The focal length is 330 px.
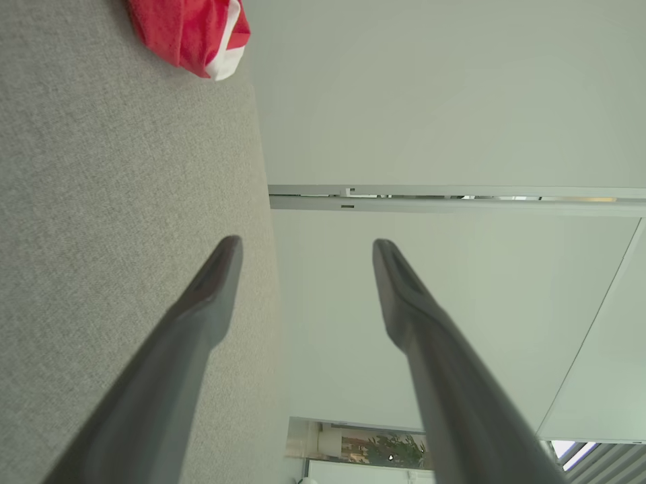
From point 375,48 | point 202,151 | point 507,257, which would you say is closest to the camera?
point 202,151

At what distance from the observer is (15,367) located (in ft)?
0.410

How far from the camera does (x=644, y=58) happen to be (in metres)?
0.656

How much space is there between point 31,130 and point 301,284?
0.948 m

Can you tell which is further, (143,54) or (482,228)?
(482,228)

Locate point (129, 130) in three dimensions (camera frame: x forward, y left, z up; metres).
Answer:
(0.171, 0.107, 0.062)

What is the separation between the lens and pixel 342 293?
1050 millimetres

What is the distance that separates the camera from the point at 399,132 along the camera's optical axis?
0.777 m

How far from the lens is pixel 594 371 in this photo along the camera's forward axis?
1.151 meters

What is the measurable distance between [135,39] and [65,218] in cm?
10.7

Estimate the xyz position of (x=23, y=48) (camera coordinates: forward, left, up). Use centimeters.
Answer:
(11.2, 11.6, 7.6)

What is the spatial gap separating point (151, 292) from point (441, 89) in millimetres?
731

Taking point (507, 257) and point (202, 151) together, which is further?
point (507, 257)

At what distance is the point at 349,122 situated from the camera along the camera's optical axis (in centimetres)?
77.4

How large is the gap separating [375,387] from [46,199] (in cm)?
131.5

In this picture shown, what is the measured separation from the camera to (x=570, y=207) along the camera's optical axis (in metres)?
0.843

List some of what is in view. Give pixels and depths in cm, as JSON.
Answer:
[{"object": "garment", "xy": [189, 30], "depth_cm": 17.3}]

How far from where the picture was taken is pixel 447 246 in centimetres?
92.9
